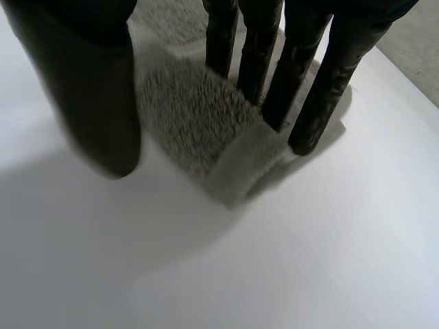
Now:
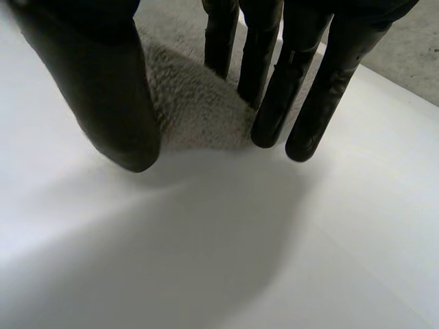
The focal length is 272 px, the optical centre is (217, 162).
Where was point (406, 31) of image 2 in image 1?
out of view
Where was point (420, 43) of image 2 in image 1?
out of view
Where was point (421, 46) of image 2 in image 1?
out of view
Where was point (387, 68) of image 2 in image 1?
out of view
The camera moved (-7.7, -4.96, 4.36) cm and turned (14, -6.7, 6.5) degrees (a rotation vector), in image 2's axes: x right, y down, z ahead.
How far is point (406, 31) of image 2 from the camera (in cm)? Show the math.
Same point in image 1: out of view, so can't triangulate
Depth by eye ≈ 50.5 cm
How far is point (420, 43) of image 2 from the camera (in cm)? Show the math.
Same point in image 1: out of view, so can't triangulate
Depth by eye ≈ 49.7 cm
